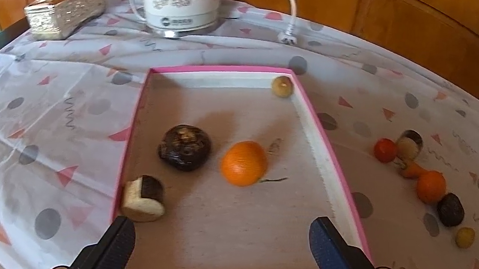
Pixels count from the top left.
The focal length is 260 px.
Looking from the camera, where would a wedge on the red tomato at <384, 149> stop it from drifting sideways into the dark fruit at <184, 147>, left or right?
=> left
If one person said the small yellowish fruit at <282, 85> is left of the red tomato at <384, 149> and another said the red tomato at <384, 149> is left of the small yellowish fruit at <282, 85>, which claim would be right, the second claim or the first claim?
=> the first claim
Reading the image from its top edge downward, does the red tomato at <384, 149> come after the small yellowish fruit at <282, 85>?
=> yes
Picture this frame reflected across its vertical center line. On which side of the small yellowish fruit at <282, 85>, right or left, does the dark fruit at <184, 147> land?
=> right
